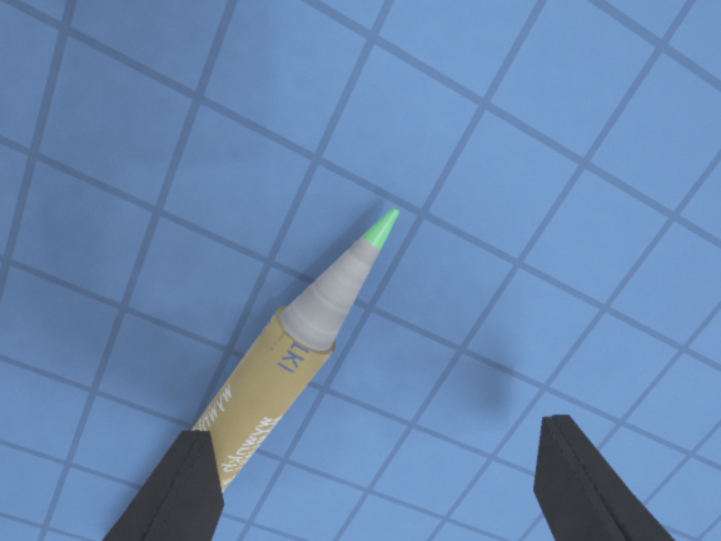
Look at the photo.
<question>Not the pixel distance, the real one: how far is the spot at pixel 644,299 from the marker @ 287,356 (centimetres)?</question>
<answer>8.6 centimeters</answer>
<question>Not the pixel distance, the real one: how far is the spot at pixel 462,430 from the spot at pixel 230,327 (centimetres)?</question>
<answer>6.7 centimeters</answer>
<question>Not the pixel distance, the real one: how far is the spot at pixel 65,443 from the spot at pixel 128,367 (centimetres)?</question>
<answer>3.1 centimeters</answer>
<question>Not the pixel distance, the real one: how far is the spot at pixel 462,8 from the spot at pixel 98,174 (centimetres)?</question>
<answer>8.1 centimeters</answer>
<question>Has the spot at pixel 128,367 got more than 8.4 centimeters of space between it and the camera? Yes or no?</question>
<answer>yes</answer>
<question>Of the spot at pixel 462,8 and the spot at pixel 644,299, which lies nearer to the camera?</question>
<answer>the spot at pixel 462,8</answer>
